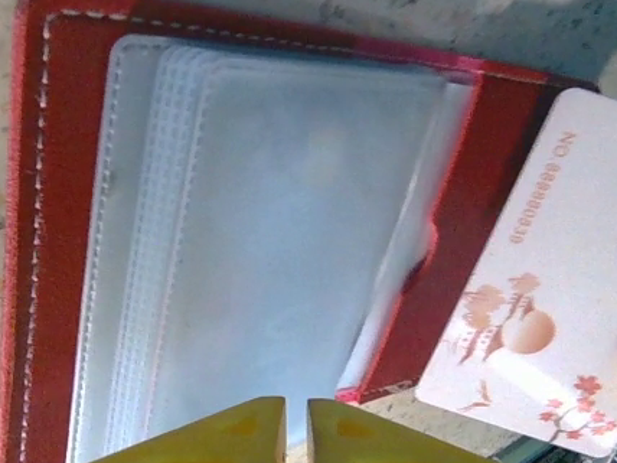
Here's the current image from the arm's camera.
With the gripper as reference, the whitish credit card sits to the right.
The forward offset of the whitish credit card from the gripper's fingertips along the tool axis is four centimetres.
